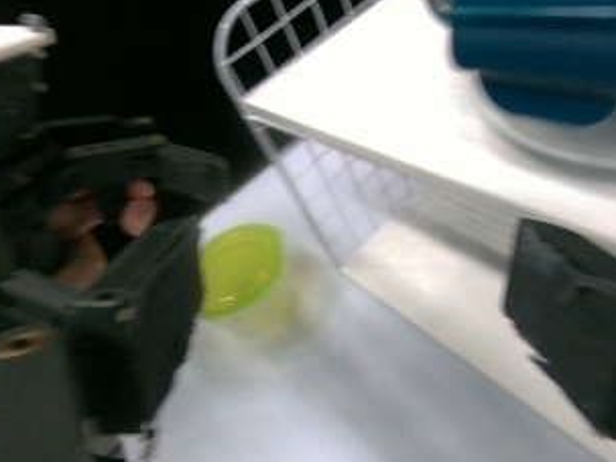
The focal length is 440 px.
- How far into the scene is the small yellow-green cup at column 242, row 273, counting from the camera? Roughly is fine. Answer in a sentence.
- The small yellow-green cup at column 242, row 273 is at a depth of 400 millimeters.
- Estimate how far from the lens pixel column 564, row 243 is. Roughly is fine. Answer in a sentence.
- The distance between the lens and pixel column 564, row 243 is 84 millimeters.
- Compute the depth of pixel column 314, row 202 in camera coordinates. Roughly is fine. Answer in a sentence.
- The camera is separated from pixel column 314, row 202 by 510 millimeters.
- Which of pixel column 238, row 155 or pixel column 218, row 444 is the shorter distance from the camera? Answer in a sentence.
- Weighing pixel column 238, row 155 against pixel column 218, row 444 for camera distance, the nearer is pixel column 218, row 444.
